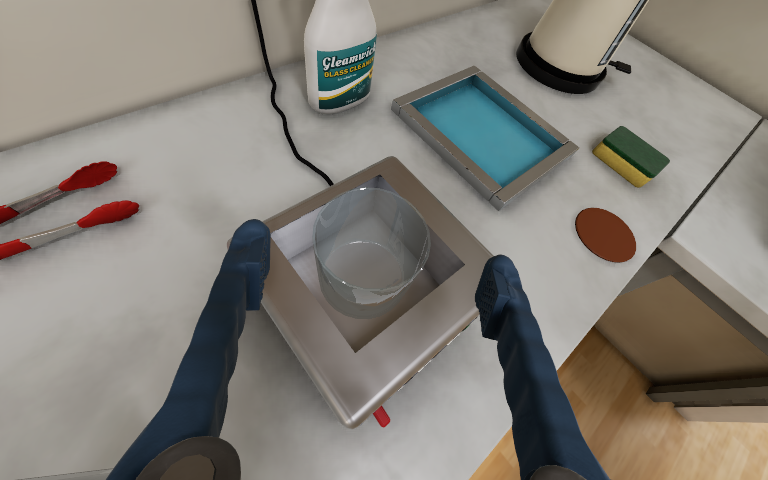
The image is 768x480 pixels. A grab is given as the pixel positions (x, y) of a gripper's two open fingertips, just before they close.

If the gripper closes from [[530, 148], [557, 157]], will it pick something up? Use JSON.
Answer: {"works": false, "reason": "too_narrow"}

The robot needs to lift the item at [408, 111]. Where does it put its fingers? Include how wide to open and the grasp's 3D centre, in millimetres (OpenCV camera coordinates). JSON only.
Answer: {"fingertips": [[546, 153], [573, 162]], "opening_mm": 46, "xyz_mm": [285, -133, 508]}

